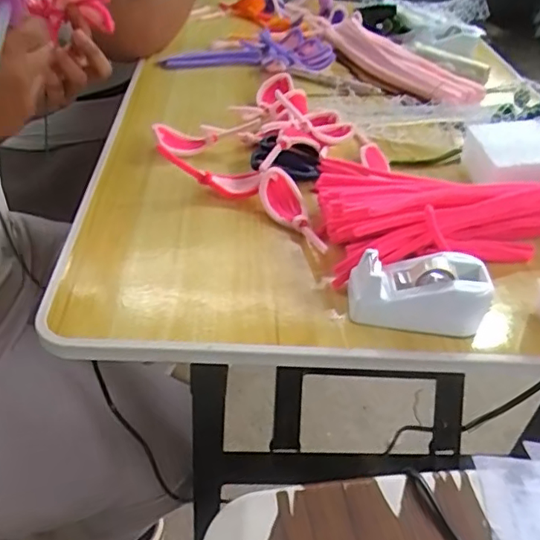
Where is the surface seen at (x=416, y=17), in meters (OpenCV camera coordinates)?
(0.241, -0.416, 0.947)

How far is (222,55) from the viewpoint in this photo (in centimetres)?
82.2

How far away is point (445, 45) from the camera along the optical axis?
91.2 cm

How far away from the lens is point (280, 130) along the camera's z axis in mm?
601

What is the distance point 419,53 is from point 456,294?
554mm

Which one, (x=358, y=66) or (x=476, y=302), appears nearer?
(x=476, y=302)

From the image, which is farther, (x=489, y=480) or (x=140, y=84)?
(x=140, y=84)

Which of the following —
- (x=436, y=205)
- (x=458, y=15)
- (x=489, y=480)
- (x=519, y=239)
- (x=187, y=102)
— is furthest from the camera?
(x=458, y=15)

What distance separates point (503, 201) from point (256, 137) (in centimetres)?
27.9

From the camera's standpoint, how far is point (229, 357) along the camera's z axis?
407 millimetres

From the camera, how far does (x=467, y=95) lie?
2.379 ft

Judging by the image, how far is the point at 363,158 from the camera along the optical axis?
61.8 centimetres

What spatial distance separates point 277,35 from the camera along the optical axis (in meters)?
0.867

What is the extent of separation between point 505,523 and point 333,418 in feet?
3.113

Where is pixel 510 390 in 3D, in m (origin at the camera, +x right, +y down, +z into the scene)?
(0.369, 0.184, 0.882)

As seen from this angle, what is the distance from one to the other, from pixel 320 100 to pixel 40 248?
44.2cm

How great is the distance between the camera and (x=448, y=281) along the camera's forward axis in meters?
0.428

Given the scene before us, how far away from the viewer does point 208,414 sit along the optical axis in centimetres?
52.3

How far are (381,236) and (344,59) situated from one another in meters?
0.418

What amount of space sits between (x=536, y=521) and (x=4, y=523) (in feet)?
1.641

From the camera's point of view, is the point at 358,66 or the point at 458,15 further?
the point at 458,15

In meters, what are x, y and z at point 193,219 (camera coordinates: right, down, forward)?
(-0.072, -0.048, 0.542)

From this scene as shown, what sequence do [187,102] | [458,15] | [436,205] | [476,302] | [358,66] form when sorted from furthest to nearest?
[458,15], [358,66], [187,102], [436,205], [476,302]
